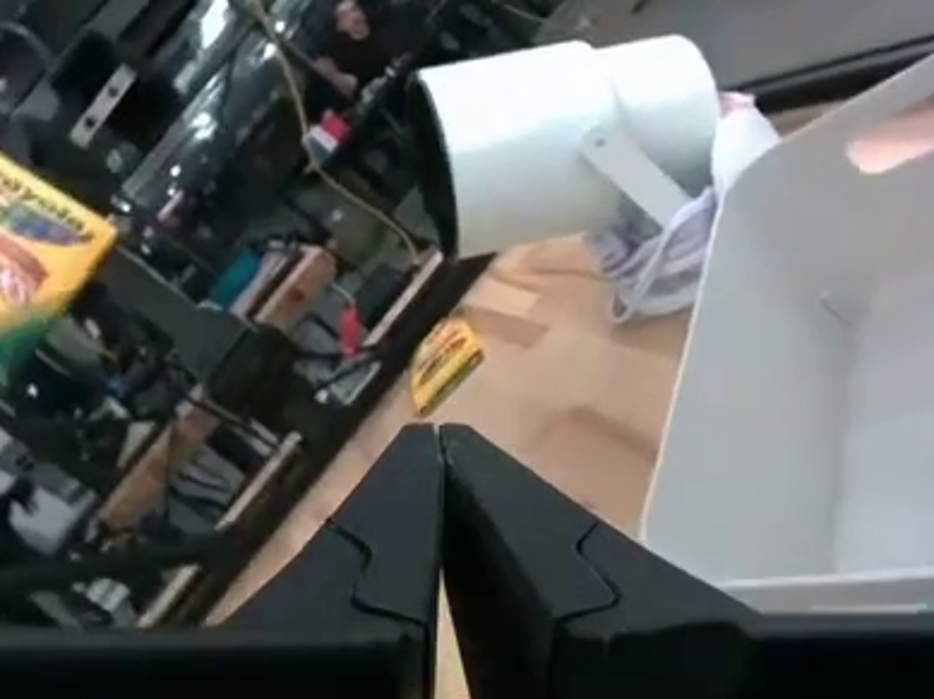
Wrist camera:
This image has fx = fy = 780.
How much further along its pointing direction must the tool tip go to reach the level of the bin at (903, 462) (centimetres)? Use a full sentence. Projected onto the approach axis, the distance from the fingertips to the bin at (903, 462) comes to 13.9 centimetres.
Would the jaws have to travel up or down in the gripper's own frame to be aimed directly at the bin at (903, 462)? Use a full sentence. For pointing at the bin at (903, 462), the required vertical shift in gripper coordinates is down.
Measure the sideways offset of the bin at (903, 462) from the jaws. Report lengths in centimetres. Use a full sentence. Relative to the jaws, the side-to-side position of the bin at (903, 462) is 17.1 centimetres to the right.
